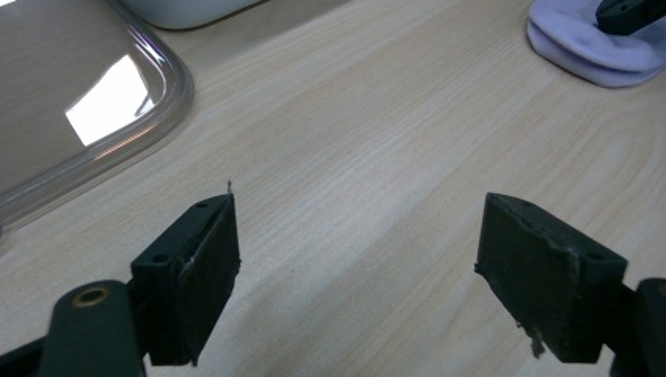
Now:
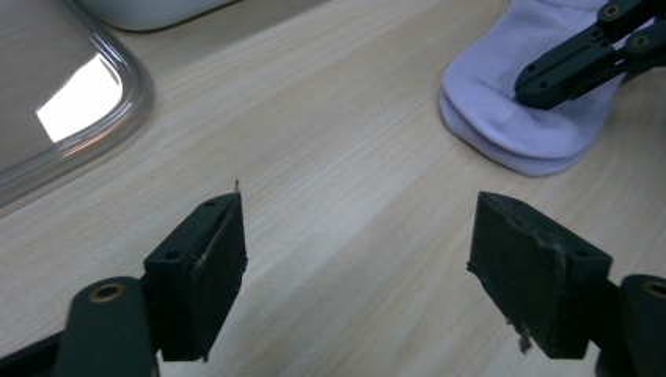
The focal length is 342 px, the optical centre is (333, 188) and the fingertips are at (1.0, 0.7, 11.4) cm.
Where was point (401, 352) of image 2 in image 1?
[439, 342]
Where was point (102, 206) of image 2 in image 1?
[150, 196]
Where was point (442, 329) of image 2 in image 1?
[480, 319]
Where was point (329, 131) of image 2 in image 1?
[363, 124]
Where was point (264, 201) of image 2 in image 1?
[302, 193]
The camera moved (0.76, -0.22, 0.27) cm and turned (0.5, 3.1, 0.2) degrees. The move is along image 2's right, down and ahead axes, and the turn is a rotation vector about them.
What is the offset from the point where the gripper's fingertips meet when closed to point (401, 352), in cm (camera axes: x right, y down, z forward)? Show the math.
Match in image 1: (439, 342)
Lens distortion: small
Corrected for the turn = (439, 342) rotated by (-0.5, -3.1, -0.2) degrees = (420, 343)
Disparity in x = 420 - 401 = 19 px
Pixels from centre = 420 - 333 = 87 px
Depth = (focal length * move right - pixels from centre * move ahead) / disparity = (342 * 0.76 - 87 * 0.27) / 19 = (259.92 - 23.49) / 19 = 236.43 / 19 = 12.4 cm
Right of the camera = (x - centre x) * depth / focal length = (401 - 333) * 12.4 / 342 = 2.5 cm
Down from the camera = (y - centre y) * depth / focal length = (352 - 188) * 12.4 / 342 = 5.9 cm
From the fingertips = (right, down, depth) - fingertips = (2.5, 5.9, 12.4) - (1.0, 0.7, 11.4) = (1.5, 5.2, 1.0) cm
Between the fingers? no
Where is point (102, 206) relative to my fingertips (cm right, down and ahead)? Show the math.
Match in image 1: (150, 196)
Lens distortion: small
Corrected for the turn = (150, 196) rotated by (-0.5, -3.1, -0.2) degrees = (125, 200)
Disparity in x = 125 - 102 = 23 px
Pixels from centre = 125 - 333 = -208 px
Depth = (focal length * move right - pixels from centre * move ahead) / disparity = (342 * 0.76 - (-208) * 0.27) / 23 = (259.92 - (-56.16)) / 23 = 316.08 / 23 = 13.7 cm
Right of the camera = (x - centre x) * depth / focal length = (102 - 333) * 13.7 / 342 = -9.3 cm
Down from the camera = (y - centre y) * depth / focal length = (206 - 188) * 13.7 / 342 = 0.7 cm
From the fingertips = (right, down, depth) - fingertips = (-9.3, 0.7, 13.7) - (1.0, 0.7, 11.4) = (-10.3, 0.0, 2.3) cm
Between the fingers? no
